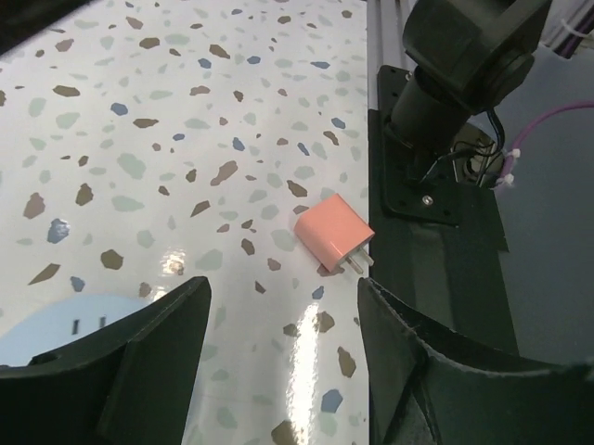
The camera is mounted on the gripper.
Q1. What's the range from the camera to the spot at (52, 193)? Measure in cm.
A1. 25.2 centimeters

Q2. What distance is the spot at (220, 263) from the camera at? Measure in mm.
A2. 253 millimeters

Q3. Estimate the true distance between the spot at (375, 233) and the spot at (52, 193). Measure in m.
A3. 0.241 meters

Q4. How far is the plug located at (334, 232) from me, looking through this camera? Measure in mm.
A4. 258 millimeters

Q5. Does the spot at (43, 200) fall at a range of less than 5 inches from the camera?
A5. No

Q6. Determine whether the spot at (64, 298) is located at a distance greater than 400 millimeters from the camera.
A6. No

